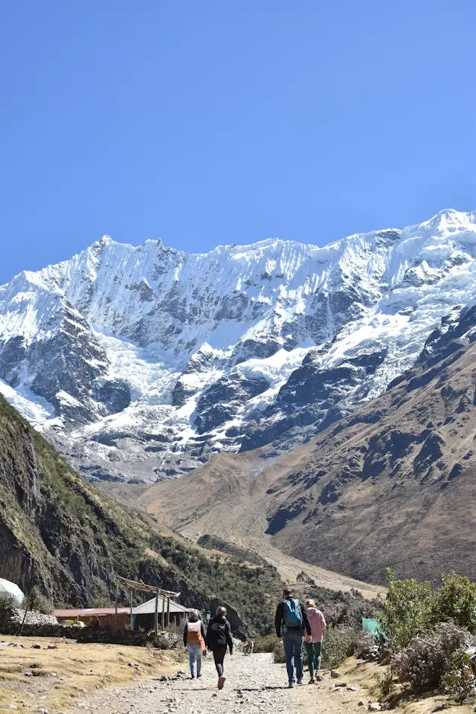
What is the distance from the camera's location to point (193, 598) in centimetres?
7644

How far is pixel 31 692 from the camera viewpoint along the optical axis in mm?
17938

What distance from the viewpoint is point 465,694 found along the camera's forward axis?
48.3 feet

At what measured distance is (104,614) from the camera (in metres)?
47.5

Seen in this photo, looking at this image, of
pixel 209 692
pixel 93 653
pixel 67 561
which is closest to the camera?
pixel 209 692

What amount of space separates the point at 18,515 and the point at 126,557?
2058 centimetres

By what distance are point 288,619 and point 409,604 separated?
5.29m

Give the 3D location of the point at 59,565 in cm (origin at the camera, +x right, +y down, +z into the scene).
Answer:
(-1182, 1379, 5812)

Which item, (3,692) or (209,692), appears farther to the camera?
(209,692)

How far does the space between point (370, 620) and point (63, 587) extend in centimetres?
2358

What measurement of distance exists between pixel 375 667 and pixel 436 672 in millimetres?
7127

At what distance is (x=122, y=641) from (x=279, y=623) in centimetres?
1367

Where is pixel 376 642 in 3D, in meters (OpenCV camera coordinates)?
(4.61, 9.47, 29.22)

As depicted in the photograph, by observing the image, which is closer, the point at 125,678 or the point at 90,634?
the point at 125,678

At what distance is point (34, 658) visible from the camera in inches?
854

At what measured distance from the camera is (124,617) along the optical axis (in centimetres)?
4797

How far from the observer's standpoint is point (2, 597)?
35.9 metres

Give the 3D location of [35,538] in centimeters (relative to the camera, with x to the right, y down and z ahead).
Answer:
(-1308, 1174, 5678)

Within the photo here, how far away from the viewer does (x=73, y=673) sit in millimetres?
21234

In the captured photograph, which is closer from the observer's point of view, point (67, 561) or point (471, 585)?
point (471, 585)

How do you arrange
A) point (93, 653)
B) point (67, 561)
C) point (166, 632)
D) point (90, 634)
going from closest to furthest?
point (93, 653), point (90, 634), point (166, 632), point (67, 561)

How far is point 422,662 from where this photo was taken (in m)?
16.8

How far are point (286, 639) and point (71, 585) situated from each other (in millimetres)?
39890
